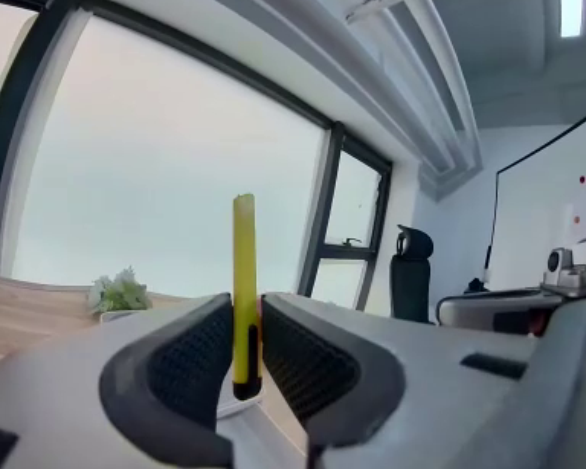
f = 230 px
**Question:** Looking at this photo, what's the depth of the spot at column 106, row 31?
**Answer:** 48.6 cm

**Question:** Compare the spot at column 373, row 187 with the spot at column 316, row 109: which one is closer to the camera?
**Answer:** the spot at column 316, row 109

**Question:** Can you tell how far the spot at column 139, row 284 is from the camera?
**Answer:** 50.7 cm

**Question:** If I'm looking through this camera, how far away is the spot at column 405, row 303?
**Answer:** 107.0 cm

